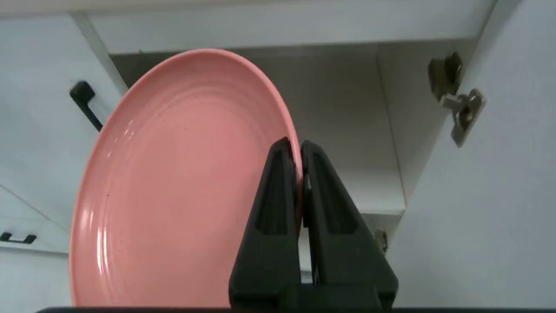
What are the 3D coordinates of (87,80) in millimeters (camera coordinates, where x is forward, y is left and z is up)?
(293, 195, 79)

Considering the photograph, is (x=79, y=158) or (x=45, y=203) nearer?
(x=79, y=158)

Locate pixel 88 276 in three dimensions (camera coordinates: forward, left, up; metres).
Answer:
(0.168, 0.111, -0.070)

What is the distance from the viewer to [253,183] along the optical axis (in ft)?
0.483

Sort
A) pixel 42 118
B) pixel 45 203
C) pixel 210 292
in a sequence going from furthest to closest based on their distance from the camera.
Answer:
pixel 45 203 → pixel 42 118 → pixel 210 292

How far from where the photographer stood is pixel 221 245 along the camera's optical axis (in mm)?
150

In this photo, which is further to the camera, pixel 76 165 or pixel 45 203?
pixel 45 203

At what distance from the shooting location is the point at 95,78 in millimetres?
289

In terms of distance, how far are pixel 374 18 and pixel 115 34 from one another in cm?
21.5

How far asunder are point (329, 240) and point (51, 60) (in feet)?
1.098

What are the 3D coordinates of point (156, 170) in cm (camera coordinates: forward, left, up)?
(17.8, 7.4, -0.9)

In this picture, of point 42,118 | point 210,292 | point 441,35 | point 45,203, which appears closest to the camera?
point 210,292

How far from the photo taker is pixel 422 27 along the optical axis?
20.1cm

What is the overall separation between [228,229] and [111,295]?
0.084 meters

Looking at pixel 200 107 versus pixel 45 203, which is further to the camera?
pixel 45 203

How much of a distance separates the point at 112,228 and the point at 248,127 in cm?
11.1

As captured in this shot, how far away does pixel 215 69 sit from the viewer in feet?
0.515

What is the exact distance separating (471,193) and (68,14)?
0.400 meters

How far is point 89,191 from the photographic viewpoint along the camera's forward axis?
179 mm

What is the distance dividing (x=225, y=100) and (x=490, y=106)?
22.3cm

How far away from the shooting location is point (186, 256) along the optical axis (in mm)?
159

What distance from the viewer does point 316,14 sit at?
20.4cm

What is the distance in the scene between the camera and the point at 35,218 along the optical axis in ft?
2.102
